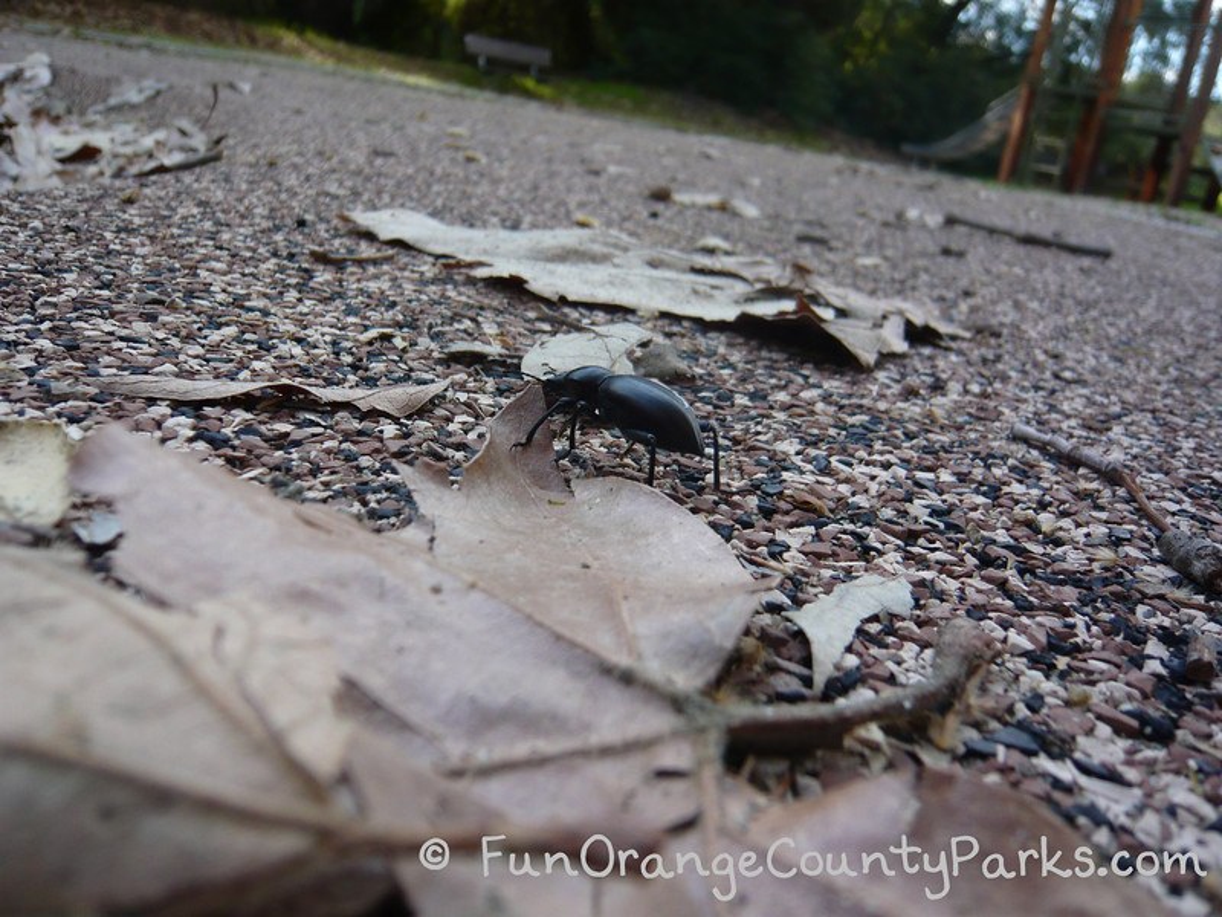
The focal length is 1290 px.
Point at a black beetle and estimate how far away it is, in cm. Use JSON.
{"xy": [628, 413], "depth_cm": 19.6}
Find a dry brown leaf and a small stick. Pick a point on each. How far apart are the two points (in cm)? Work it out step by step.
Dry brown leaf: pixel (399, 639), depth ≈ 12.7 cm
Small stick: pixel (886, 706), depth ≈ 13.7 cm
Gap across the image ≈ 5.1 cm
Depth gap = 13.7 − 12.7 = 1.0 cm
Total distance = √(gap across the image² + depth gap²) = √(5.1² + 1.0²) = 5.2 cm
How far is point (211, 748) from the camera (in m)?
0.104
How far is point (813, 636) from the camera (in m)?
0.158
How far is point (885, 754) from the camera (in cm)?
13.9
